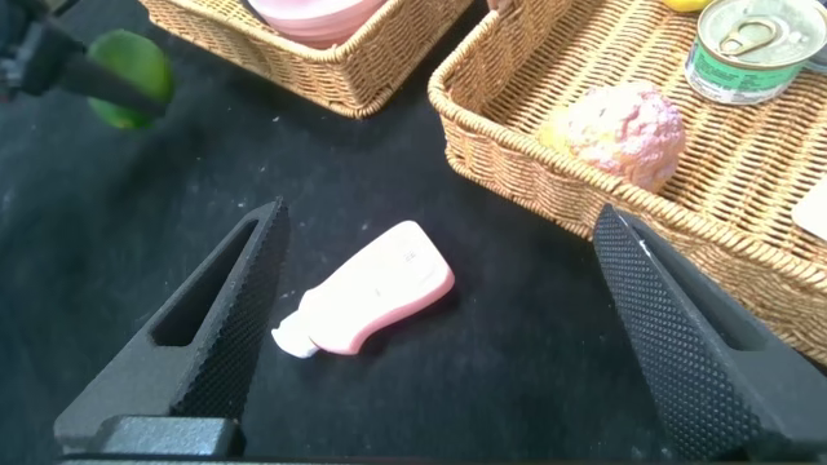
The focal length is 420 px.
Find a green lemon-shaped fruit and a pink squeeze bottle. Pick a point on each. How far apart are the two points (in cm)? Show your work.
Green lemon-shaped fruit: pixel (124, 52), depth ≈ 33.0 cm
Pink squeeze bottle: pixel (394, 278), depth ≈ 25.4 cm
Gap across the image ≈ 27.7 cm
Depth gap = 33.0 - 25.4 = 7.6 cm
Distance = √(gap across the image² + depth gap²) = √(27.7² + 7.6²) = 28.7 cm
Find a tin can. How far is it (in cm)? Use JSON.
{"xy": [759, 39], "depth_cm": 24.8}
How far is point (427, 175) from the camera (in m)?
0.32
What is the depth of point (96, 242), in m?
0.37
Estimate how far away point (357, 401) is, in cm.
25.1
